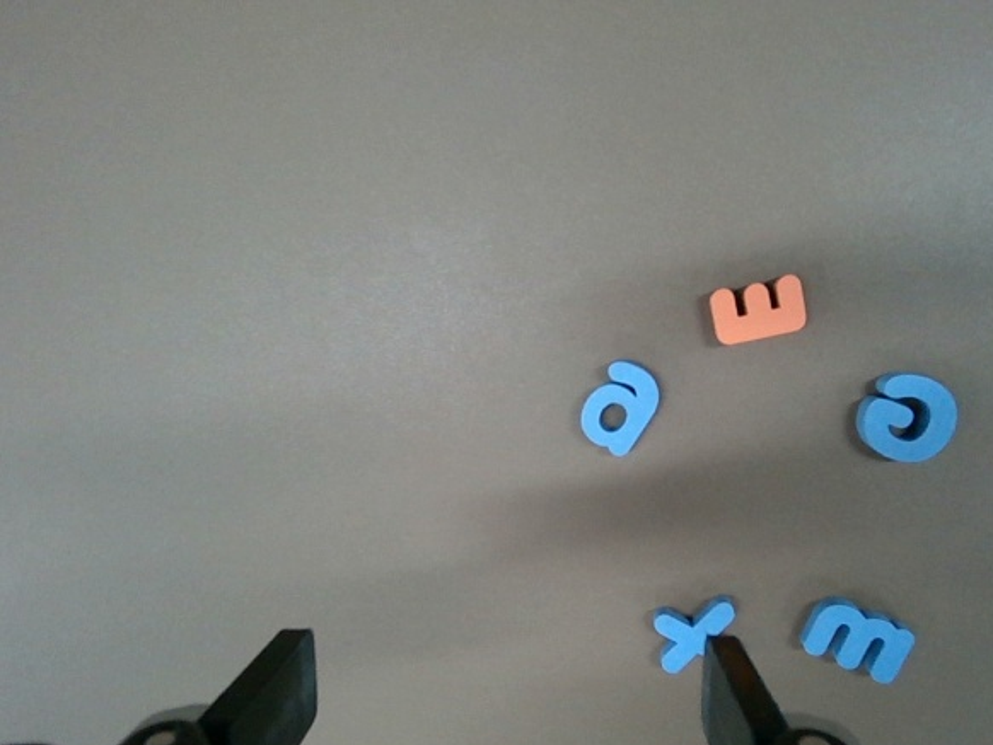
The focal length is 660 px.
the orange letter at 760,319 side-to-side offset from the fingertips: Right 8.6 centimetres
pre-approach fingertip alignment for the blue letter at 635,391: Right 4.2 centimetres, up 6.4 centimetres
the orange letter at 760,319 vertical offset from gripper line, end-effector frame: Up 9.0 centimetres
